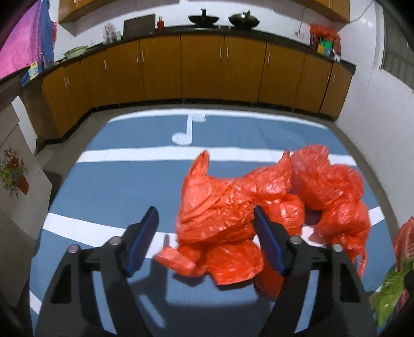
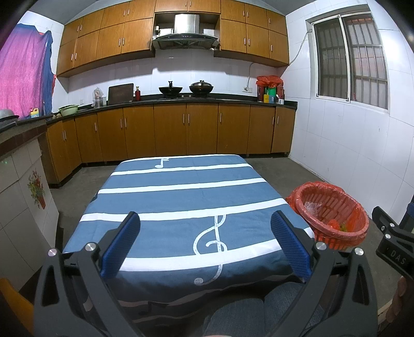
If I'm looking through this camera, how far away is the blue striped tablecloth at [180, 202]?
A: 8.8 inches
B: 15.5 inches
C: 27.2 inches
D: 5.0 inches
B: 15.5 inches
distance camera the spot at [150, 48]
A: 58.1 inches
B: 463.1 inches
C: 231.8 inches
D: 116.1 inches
A: 58.1 inches
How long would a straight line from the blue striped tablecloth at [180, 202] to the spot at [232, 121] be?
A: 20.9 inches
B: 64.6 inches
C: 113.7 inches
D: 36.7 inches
B: 64.6 inches
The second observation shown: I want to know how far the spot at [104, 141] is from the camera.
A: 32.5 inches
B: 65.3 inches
B: 65.3 inches
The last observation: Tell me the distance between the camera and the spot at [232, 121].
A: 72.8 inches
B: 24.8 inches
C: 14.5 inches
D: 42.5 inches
A: 72.8 inches
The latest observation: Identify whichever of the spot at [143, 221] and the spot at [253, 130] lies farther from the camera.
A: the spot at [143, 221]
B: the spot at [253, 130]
B: the spot at [253, 130]
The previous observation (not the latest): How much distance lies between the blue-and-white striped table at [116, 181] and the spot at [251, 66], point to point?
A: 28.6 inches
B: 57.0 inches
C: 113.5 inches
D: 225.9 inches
B: 57.0 inches
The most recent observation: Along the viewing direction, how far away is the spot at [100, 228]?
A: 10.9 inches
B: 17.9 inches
A: 10.9 inches
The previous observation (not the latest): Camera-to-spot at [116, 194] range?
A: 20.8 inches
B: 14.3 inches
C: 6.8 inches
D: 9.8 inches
C: 6.8 inches
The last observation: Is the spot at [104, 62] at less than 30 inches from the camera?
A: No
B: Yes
A: No
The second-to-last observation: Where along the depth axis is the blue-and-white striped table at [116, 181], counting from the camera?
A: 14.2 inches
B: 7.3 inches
B: 7.3 inches
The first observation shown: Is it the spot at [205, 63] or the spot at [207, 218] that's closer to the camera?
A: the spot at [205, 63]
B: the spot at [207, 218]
B: the spot at [207, 218]
